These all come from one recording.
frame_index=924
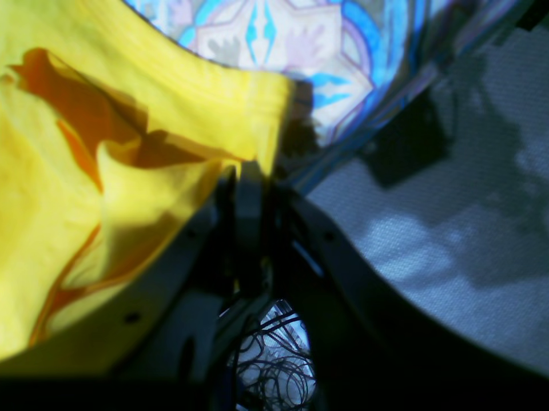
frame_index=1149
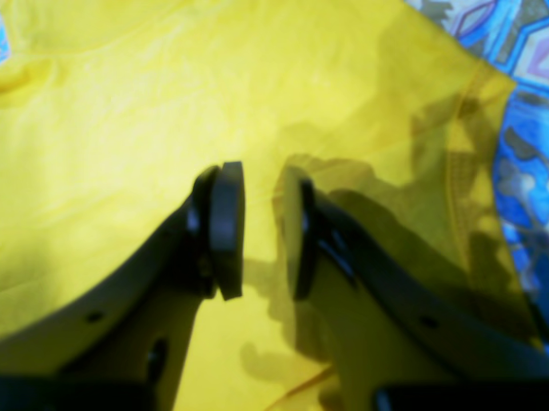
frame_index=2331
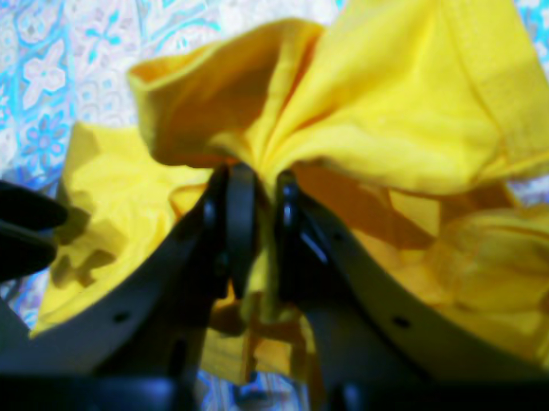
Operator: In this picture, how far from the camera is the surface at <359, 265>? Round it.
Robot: 7 cm
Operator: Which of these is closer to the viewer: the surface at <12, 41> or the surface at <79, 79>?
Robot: The surface at <79, 79>
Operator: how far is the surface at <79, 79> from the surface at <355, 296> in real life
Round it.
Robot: 37 cm
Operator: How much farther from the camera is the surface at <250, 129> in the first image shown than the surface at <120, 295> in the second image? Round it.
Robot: 5 cm
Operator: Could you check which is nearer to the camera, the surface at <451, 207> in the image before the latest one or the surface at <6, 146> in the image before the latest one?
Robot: The surface at <451, 207> in the image before the latest one
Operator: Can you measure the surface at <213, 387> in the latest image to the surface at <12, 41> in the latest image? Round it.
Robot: 46 cm
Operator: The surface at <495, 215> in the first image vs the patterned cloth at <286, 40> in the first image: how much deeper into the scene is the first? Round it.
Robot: 53 cm
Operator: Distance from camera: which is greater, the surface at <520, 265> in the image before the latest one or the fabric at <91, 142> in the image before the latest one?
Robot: The fabric at <91, 142> in the image before the latest one
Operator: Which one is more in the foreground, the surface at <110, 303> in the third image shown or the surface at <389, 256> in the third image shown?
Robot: The surface at <110, 303> in the third image shown
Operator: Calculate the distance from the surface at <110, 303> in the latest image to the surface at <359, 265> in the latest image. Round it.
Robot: 5 cm
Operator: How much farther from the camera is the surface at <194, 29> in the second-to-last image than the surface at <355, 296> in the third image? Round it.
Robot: 13 cm
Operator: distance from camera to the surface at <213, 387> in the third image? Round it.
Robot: 22 cm
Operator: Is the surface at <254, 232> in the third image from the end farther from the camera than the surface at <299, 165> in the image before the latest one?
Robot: No
